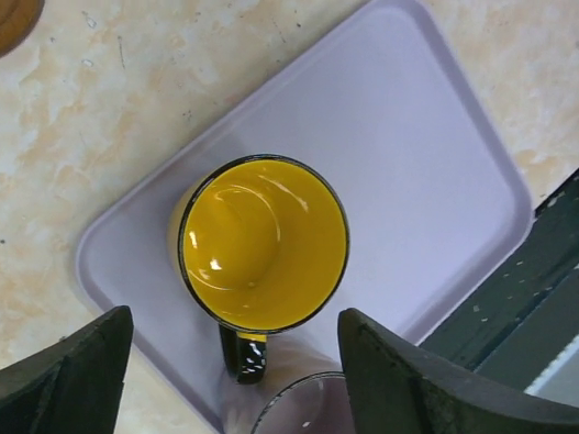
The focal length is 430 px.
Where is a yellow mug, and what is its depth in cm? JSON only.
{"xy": [257, 238], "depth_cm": 28.8}
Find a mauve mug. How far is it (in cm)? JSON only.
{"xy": [287, 423], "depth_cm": 29.9}
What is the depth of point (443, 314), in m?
0.34
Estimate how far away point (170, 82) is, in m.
0.27
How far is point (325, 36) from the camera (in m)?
0.29
